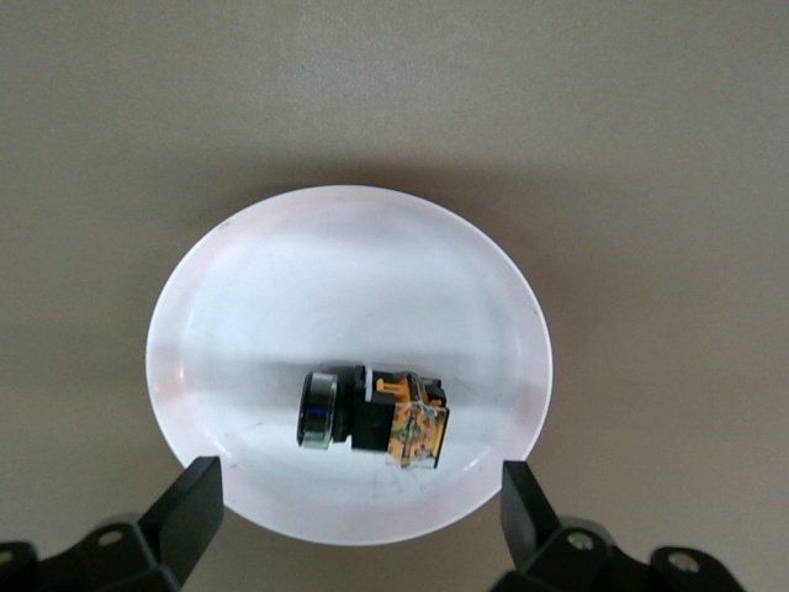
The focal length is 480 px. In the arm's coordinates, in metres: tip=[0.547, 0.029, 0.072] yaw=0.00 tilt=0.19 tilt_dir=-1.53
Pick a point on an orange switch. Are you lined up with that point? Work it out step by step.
Orange switch: at (371, 417)
Going straight down, the gripper lands at: (370, 402)
Offset right in the picture ≈ 0.001 m
Offset up in the picture ≈ -0.007 m
Picture right, in the arm's axes = (cos(yaw), sin(yaw)) = (cos(0.00), sin(0.00)) = (1.000, 0.000)
Picture up, in the arm's axes = (-sin(yaw), cos(yaw)) = (0.000, 1.000)
Move = offset right × picture right + offset up × picture up = 0.001 × (1.000, 0.000) + (-0.007) × (0.000, 1.000) = (0.001, -0.007) m
Goal = tip + move = (0.547, 0.029) + (0.001, -0.007) = (0.548, 0.022) m
Distance to move = √(0.001² + (-0.007)²) = 0.007 m
Lined up (within 0.02 m)? 0.007 < 0.02, so yes
